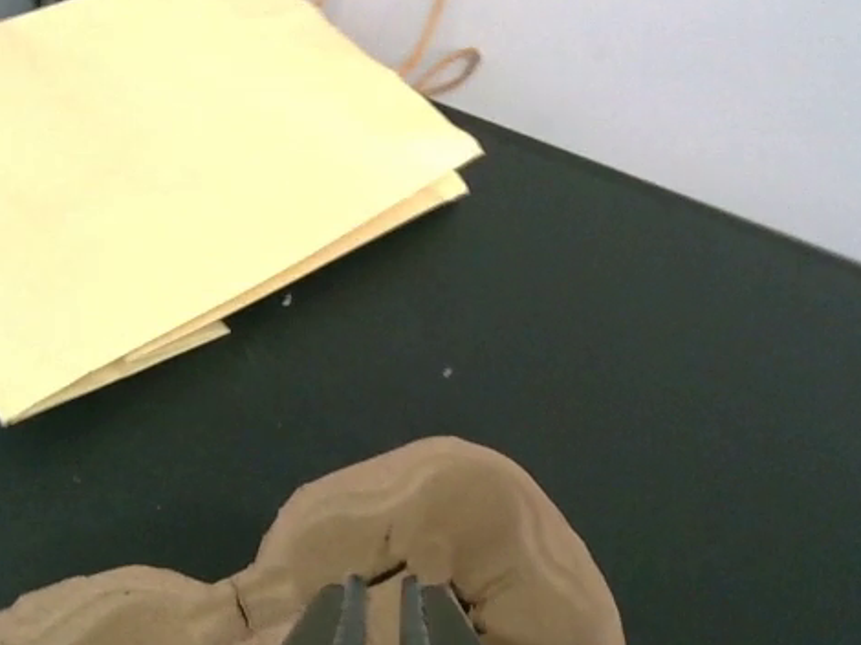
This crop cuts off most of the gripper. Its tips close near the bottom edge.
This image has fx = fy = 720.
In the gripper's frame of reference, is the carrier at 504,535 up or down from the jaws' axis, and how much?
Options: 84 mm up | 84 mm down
84 mm down
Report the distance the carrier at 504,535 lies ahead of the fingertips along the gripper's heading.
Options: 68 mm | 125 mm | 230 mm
125 mm
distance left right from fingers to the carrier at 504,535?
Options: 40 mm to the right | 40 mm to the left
40 mm to the right
